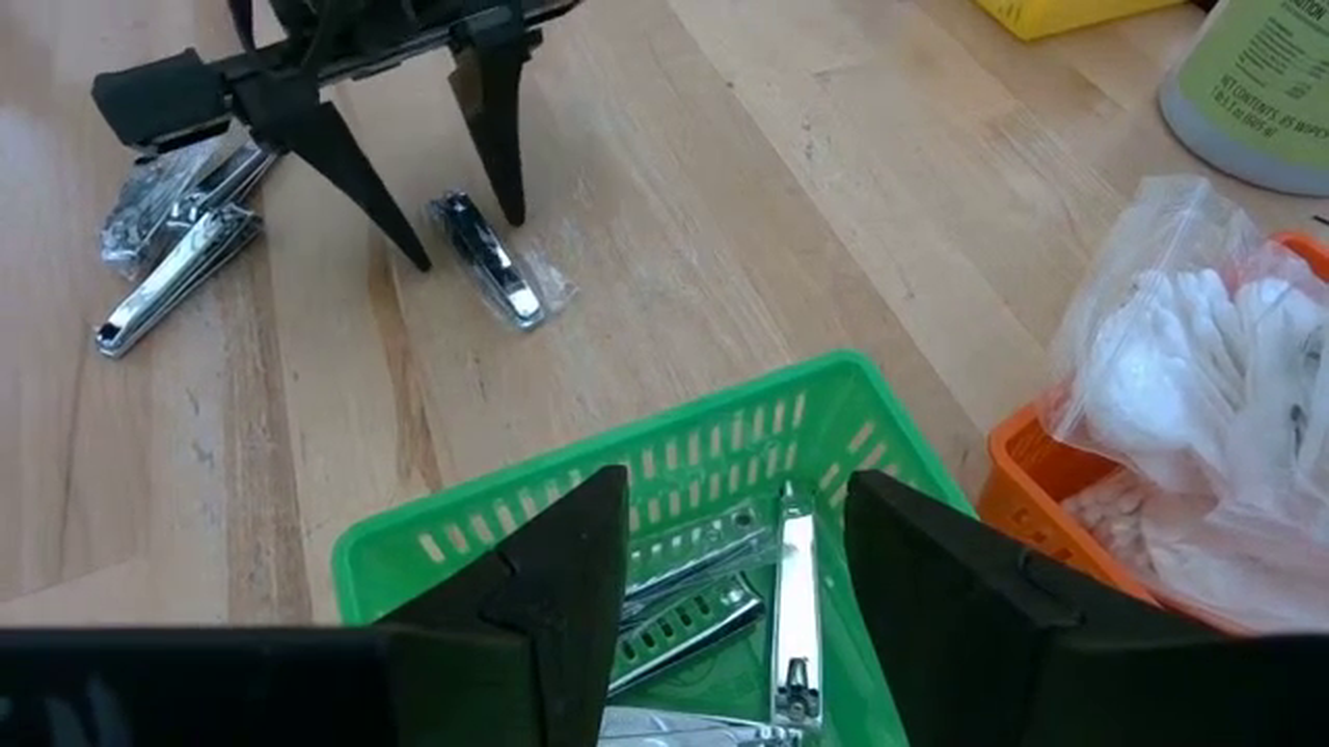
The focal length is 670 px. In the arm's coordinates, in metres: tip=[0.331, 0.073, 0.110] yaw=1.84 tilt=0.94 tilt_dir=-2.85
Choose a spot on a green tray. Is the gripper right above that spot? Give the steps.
Green tray: pixel (686, 457)
Spot straight below the gripper: (715, 636)
Offset right in the image: about -0.008 m
Offset up in the image: about 0.040 m
Image right, in the arm's axes = (cos(yaw), sin(yaw)) = (cos(1.84), sin(1.84)) = (-0.266, 0.964)
Image up, in the arm's axes = (-sin(yaw), cos(yaw)) = (-0.964, -0.266)
Move = offset right * image right + offset up * image up = -0.008 * (-0.266, 0.964) + 0.040 * (-0.964, -0.266) = (-0.036, -0.018) m
Goal = tip + move = (0.331, 0.073) + (-0.036, -0.018) = (0.295, 0.055) m
Length of the move = sqrt((-0.036)^2 + (-0.018)^2) = 0.040 m
Lined up (within 0.02 m)? 0.040 >= 0.02, so no
